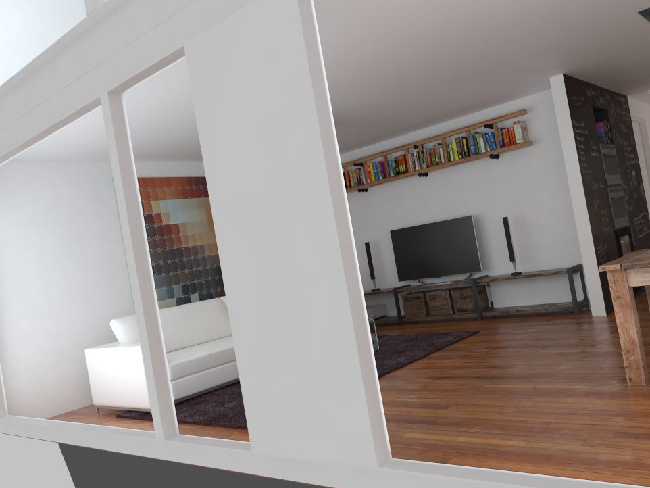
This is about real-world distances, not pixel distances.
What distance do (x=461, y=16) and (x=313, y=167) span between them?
212 centimetres

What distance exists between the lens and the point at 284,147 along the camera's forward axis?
267 centimetres

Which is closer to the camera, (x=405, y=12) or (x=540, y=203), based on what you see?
(x=405, y=12)

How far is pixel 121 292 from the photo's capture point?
255 inches

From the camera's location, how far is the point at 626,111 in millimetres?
7865

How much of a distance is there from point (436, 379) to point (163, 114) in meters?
3.15

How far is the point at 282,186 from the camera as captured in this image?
2.70 m

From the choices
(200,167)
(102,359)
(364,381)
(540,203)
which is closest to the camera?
(364,381)

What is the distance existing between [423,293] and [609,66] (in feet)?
11.0

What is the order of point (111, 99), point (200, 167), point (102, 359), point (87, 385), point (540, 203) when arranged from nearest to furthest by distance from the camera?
point (111, 99) → point (102, 359) → point (87, 385) → point (540, 203) → point (200, 167)

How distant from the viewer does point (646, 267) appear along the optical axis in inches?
138

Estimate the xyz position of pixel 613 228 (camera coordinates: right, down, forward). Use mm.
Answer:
(3220, -177, 6680)

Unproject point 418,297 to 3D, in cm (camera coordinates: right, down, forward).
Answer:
(121, 70, 776)

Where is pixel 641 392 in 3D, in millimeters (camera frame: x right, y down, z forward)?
(1812, 849, 3430)

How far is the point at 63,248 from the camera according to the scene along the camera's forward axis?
19.9 ft

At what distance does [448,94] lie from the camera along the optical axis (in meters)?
6.18

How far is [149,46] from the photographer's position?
11.2 feet

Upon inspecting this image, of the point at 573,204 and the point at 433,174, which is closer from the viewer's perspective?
the point at 573,204

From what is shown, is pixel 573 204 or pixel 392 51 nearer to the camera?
pixel 392 51

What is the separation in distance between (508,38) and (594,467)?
333cm

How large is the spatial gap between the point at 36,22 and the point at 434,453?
19.1 ft

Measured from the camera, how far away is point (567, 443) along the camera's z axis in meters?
2.86

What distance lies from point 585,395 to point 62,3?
629cm
